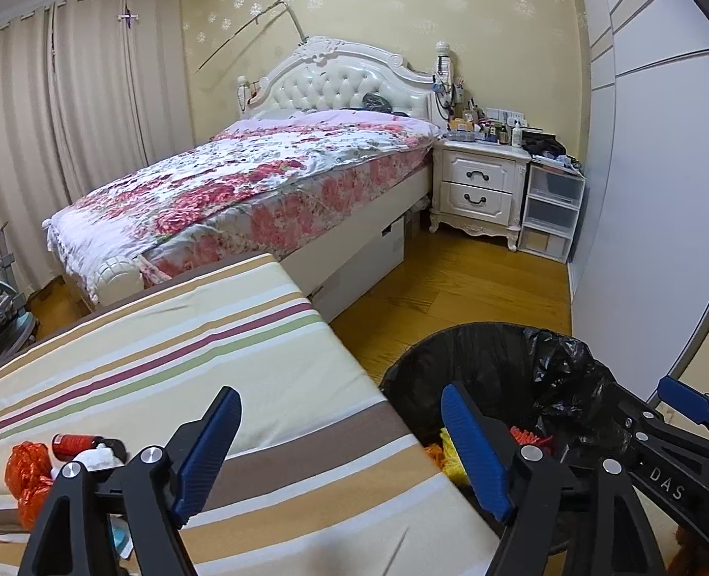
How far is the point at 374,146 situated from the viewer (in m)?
1.11

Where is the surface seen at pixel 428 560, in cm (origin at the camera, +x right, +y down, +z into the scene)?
(3.9, 13.3, 10.7)

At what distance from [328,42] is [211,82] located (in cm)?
147.2

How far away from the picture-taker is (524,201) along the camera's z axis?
4.890 ft

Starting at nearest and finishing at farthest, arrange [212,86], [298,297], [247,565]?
[247,565] → [298,297] → [212,86]

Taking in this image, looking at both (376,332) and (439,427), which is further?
(376,332)

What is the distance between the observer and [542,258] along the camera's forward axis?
1557 millimetres

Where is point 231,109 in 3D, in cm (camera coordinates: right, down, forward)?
(-118.6, -179.8, 256.6)

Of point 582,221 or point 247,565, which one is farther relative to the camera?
point 582,221

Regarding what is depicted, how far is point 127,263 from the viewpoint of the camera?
416mm

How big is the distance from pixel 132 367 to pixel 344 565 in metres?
0.24

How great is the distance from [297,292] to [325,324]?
0.06 m

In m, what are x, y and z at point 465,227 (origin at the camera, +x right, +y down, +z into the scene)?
(0.640, -0.357, 1.711)

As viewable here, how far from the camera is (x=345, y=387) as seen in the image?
0.20 meters

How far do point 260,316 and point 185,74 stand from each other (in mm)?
3349

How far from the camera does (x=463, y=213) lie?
1662 mm

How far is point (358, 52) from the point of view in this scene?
1.73 metres

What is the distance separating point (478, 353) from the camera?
0.34m

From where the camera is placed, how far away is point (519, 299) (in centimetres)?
127.2

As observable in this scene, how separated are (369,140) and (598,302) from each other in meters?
1.04

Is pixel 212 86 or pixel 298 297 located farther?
pixel 212 86

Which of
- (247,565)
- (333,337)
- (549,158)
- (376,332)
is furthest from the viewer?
(549,158)

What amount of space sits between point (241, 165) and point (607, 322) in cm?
119.7
